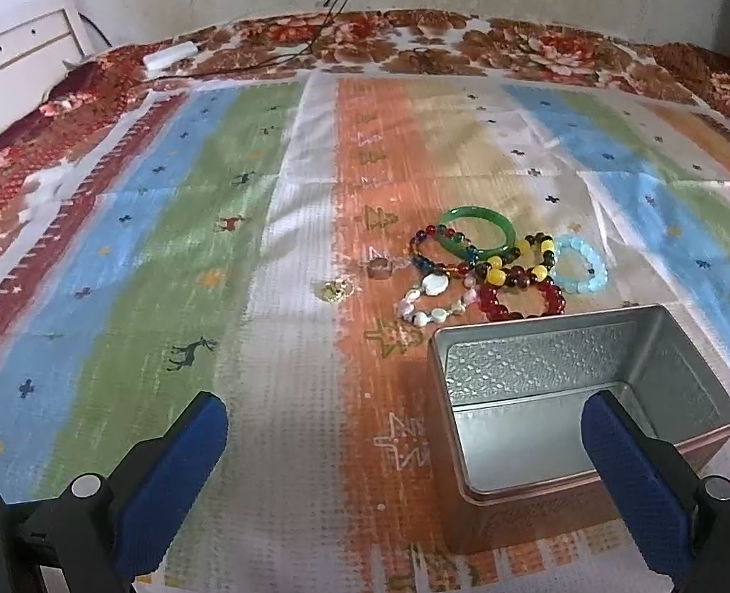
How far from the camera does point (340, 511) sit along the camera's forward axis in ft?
0.661

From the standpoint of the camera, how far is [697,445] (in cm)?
14.2

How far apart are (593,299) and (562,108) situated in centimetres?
51.4

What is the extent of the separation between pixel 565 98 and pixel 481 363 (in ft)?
2.393

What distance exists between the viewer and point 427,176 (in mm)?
466

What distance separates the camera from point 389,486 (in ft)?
0.699

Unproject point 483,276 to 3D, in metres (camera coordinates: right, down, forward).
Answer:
(0.092, -0.015, 0.331)

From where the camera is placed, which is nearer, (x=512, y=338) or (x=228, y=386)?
(x=512, y=338)

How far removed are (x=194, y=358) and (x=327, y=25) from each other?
0.993 meters

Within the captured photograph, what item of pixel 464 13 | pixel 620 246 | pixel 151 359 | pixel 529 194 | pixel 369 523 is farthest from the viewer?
pixel 464 13

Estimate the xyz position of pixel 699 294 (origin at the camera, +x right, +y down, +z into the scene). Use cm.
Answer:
(30.4, 0.2, 31.3)

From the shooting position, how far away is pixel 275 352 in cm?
28.3

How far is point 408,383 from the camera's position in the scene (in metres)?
0.267

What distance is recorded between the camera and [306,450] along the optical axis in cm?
22.9

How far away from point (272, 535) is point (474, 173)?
0.416m

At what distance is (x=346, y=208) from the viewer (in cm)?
41.7

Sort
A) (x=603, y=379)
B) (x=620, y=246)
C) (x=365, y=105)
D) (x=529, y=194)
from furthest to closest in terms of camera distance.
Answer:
(x=365, y=105), (x=529, y=194), (x=620, y=246), (x=603, y=379)

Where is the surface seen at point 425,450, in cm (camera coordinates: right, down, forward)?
(3.3, 8.7, 23.2)

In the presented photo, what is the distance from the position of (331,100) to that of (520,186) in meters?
0.370

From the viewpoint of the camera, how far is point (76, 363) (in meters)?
0.269

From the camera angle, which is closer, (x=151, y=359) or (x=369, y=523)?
(x=369, y=523)

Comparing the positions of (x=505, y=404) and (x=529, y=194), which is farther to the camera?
(x=529, y=194)

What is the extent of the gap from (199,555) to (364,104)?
63.6cm
